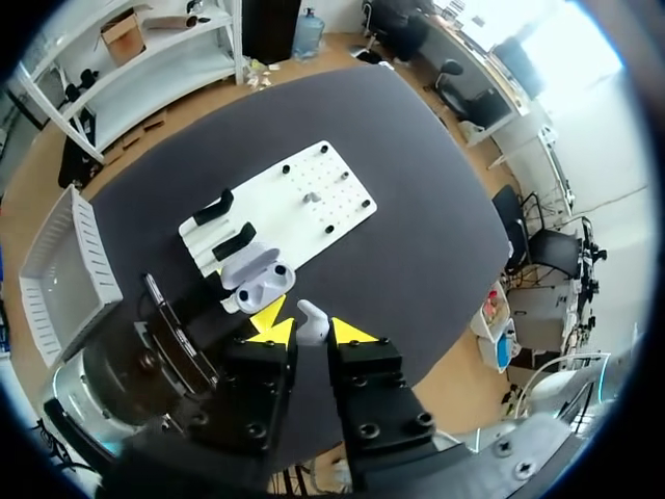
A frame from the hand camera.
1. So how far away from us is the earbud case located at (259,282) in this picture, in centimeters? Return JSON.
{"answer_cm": 15.6}
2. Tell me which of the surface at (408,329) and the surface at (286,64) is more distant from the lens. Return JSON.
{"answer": "surface at (286,64)"}
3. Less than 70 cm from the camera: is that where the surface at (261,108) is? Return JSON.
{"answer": true}
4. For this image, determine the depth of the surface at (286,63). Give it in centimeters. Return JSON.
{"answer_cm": 126.4}
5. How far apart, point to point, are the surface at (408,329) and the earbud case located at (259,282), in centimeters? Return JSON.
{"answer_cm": 31.4}
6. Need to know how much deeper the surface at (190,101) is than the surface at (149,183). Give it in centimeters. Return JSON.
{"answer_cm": 77.5}
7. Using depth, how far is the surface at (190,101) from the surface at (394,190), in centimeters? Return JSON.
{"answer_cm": 149.4}
